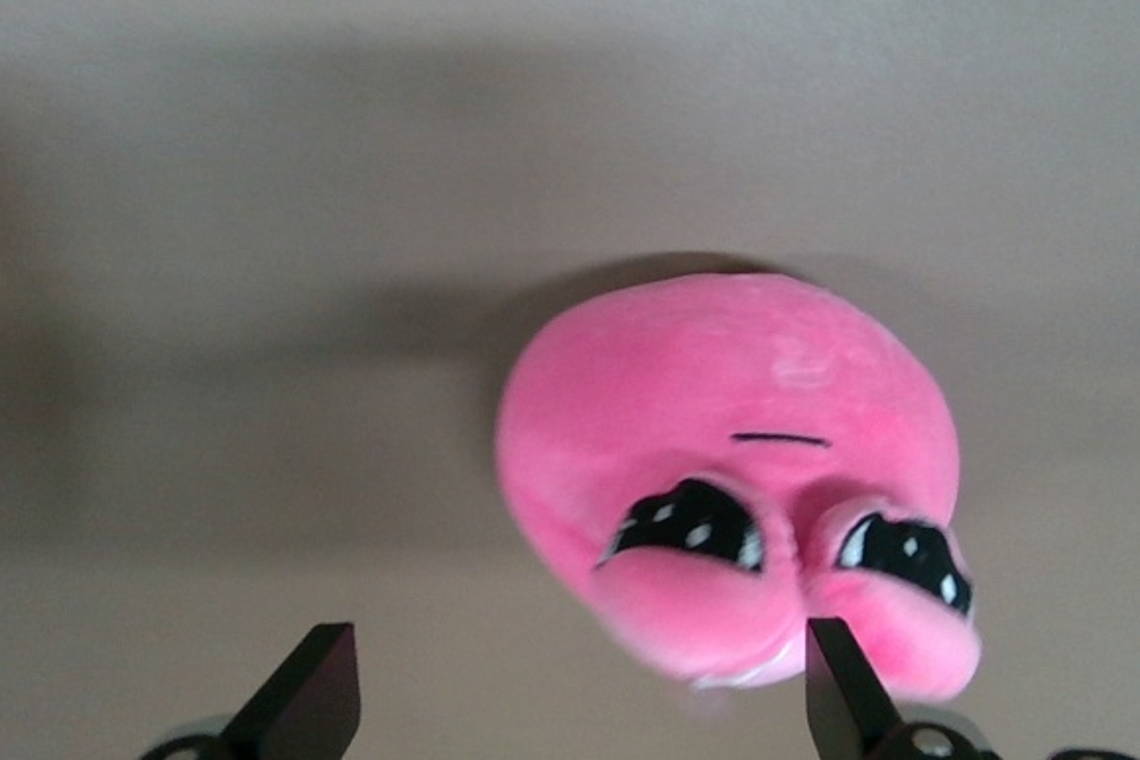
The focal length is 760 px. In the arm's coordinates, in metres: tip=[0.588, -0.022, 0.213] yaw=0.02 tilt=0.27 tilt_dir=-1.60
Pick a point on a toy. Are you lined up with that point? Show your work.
Toy: pixel (731, 465)
Spot straight below the gripper: (601, 418)
Offset right in the image: about 0.042 m
Offset up in the image: about -0.007 m
Image right, in the arm's axes = (cos(yaw), sin(yaw)) = (cos(0.02), sin(0.02)) = (1.000, 0.020)
Image up, in the arm's axes = (-sin(yaw), cos(yaw)) = (-0.020, 1.000)
Move = offset right * image right + offset up * image up = 0.042 * (1.000, 0.020) + (-0.007) * (-0.020, 1.000) = (0.042, -0.006) m
Goal = tip + move = (0.588, -0.022) + (0.042, -0.006) = (0.630, -0.028) m
Length of the move = sqrt(0.042^2 + (-0.006)^2) = 0.042 m
Lined up (within 0.02 m)? 0.042 >= 0.02, so no
